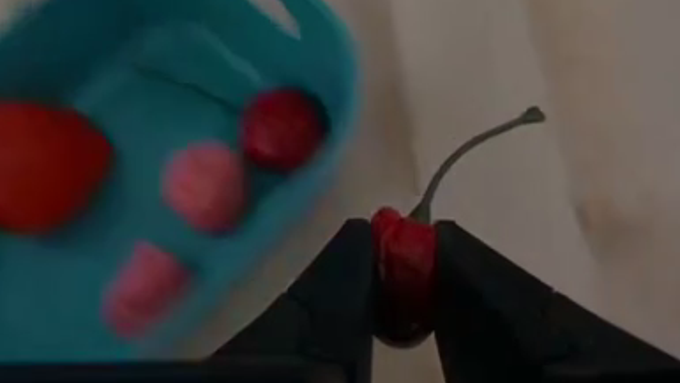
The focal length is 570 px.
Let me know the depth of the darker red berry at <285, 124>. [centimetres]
16.5 centimetres.

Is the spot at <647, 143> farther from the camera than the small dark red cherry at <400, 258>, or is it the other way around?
The spot at <647, 143>.

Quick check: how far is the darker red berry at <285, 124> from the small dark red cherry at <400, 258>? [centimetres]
8.2 centimetres.

